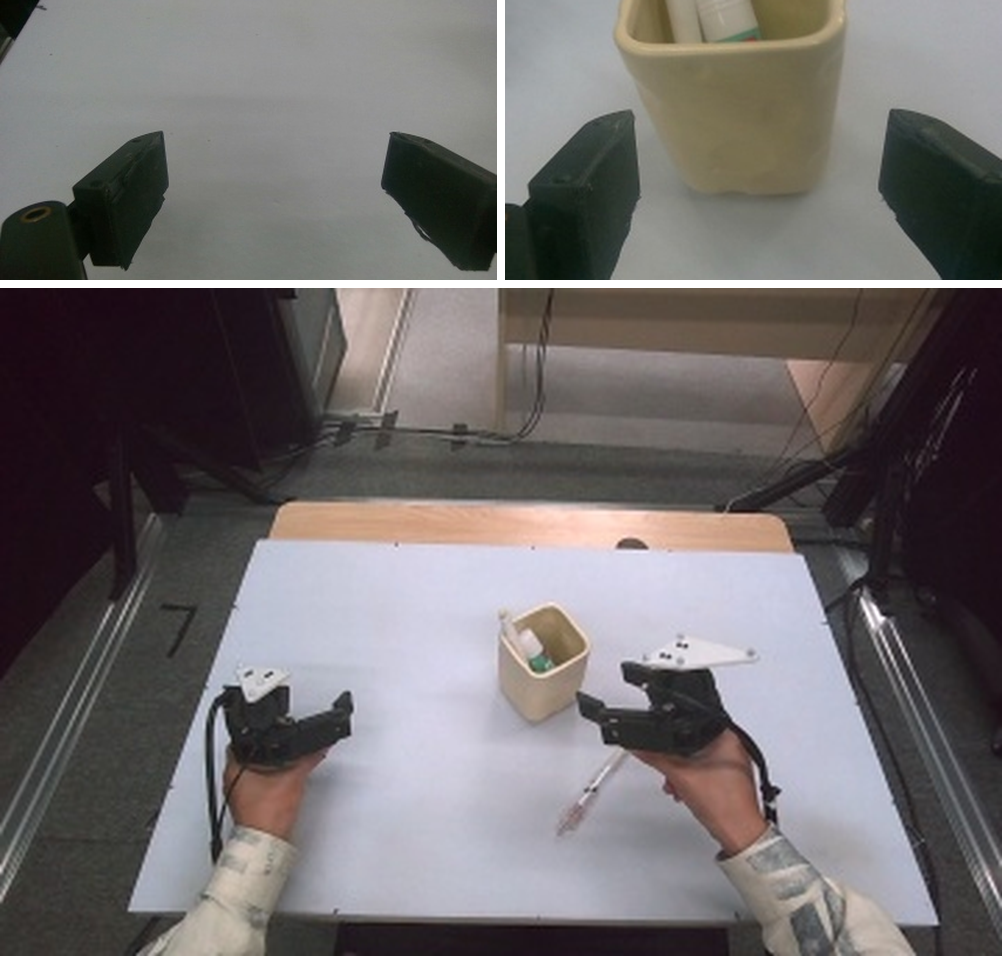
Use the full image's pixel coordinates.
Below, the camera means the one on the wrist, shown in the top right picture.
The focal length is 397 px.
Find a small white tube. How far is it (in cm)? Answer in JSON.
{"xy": [729, 6], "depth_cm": 17.8}
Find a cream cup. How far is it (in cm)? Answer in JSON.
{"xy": [748, 120], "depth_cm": 15.6}
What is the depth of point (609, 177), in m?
0.082
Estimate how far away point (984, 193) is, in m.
0.070
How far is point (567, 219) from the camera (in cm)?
7.0
